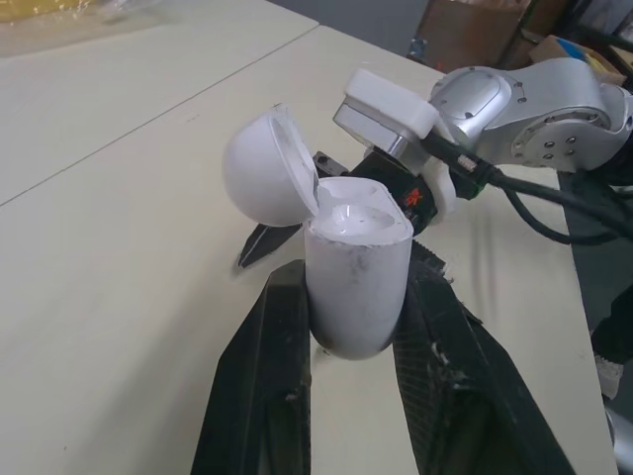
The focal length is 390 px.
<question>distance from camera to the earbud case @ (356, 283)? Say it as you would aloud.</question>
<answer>seven centimetres</answer>
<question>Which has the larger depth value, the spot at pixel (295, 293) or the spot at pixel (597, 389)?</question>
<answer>the spot at pixel (597, 389)</answer>
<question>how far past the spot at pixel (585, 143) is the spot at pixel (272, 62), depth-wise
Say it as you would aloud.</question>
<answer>twenty-five centimetres</answer>
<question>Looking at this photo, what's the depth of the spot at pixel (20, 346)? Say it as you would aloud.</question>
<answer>seventeen centimetres</answer>
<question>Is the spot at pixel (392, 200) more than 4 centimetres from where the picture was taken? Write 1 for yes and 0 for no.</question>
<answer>1</answer>
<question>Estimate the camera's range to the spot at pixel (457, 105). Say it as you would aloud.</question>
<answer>twenty-two centimetres</answer>
